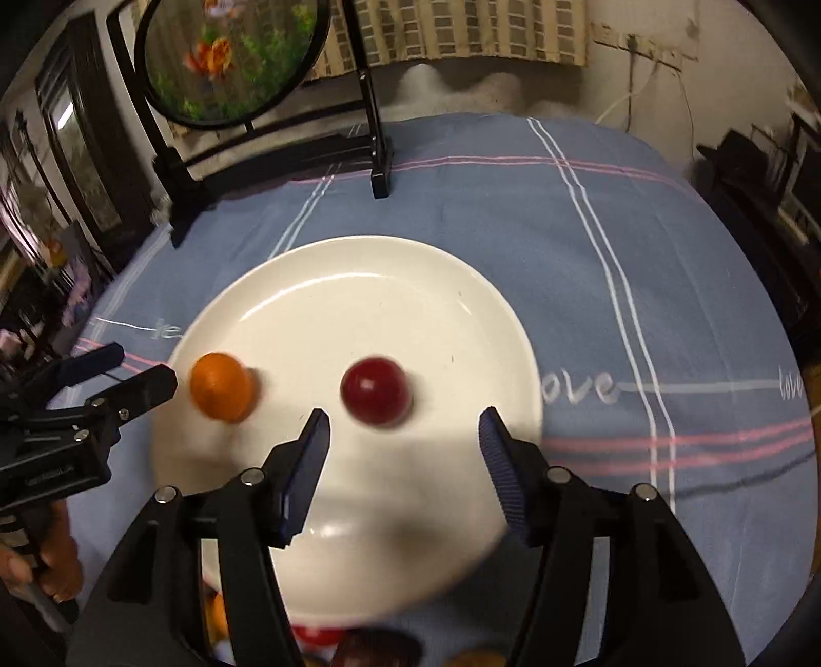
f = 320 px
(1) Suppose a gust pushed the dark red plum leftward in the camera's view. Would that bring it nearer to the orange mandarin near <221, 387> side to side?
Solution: yes
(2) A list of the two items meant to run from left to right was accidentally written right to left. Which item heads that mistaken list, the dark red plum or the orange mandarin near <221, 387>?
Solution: the dark red plum
